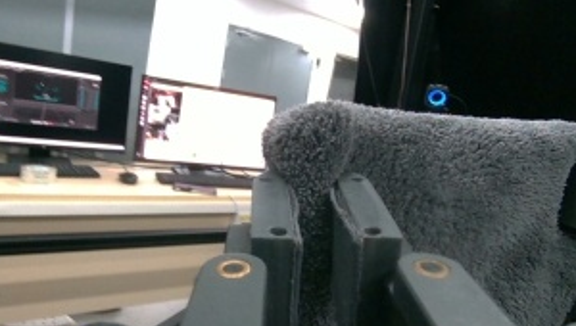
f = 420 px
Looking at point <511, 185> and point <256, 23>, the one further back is point <256, 23>.
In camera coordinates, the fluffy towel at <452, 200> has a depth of 5.6 inches.
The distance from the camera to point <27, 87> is 57.2 inches.
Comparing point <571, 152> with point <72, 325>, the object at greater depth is point <72, 325>.
